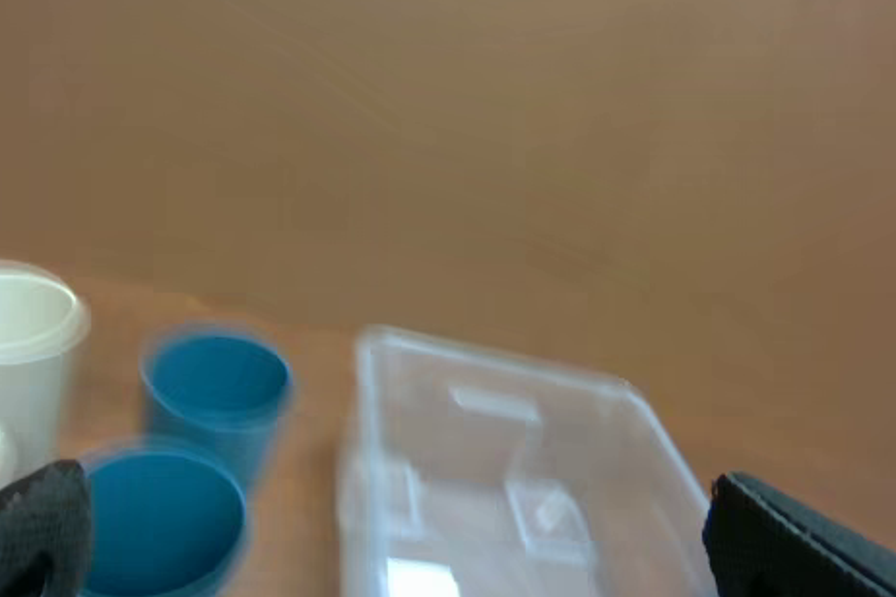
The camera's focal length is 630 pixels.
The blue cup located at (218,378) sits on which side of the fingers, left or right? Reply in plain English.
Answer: Hmm, left.
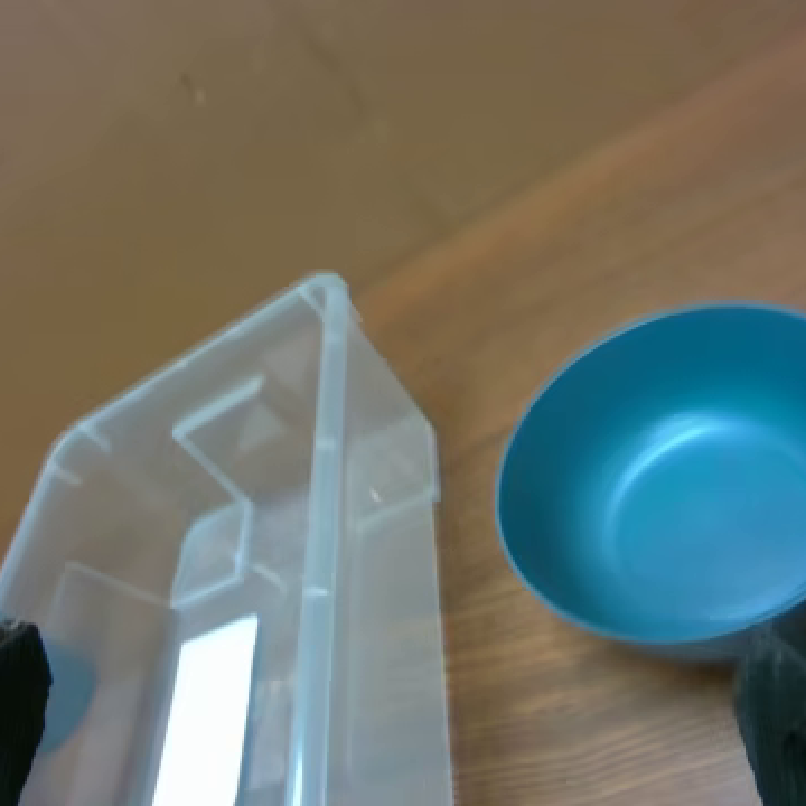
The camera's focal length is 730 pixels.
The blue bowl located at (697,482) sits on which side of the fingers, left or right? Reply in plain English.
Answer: Hmm, right.
